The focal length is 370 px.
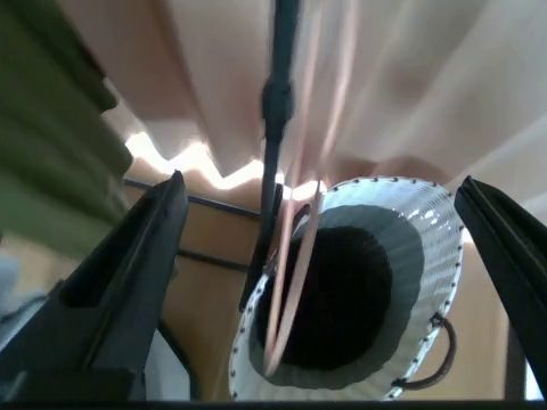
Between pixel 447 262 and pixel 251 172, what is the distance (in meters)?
0.593

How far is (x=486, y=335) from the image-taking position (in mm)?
1058

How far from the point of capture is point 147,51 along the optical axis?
2.214ft

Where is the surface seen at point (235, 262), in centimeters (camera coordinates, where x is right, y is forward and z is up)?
(-10.6, 104.9, -16.0)

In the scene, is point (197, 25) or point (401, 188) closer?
point (197, 25)

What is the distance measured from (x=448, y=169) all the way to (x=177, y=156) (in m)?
0.720

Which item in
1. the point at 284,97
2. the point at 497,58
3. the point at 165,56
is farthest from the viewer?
the point at 165,56

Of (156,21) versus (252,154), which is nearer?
(156,21)

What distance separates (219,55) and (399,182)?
0.417 m

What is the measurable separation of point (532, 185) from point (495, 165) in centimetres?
11.0

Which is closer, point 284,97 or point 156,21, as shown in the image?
point 284,97

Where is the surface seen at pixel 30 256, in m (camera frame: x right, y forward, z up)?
(-0.647, 1.024, -0.138)

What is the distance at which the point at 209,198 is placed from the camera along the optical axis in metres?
1.073

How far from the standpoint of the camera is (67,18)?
552 mm

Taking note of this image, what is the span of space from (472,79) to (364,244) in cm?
50.6

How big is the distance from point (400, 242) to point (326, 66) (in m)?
0.463

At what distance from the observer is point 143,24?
60.5 centimetres

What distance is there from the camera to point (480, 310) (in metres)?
1.076

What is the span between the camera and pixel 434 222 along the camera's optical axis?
2.504ft

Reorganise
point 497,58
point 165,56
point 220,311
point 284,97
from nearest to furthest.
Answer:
1. point 284,97
2. point 497,58
3. point 165,56
4. point 220,311

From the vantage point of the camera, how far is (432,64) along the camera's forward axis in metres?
0.538

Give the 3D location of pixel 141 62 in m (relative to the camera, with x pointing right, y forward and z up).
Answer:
(-0.238, 0.688, 0.260)

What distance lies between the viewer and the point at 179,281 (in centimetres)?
103.1
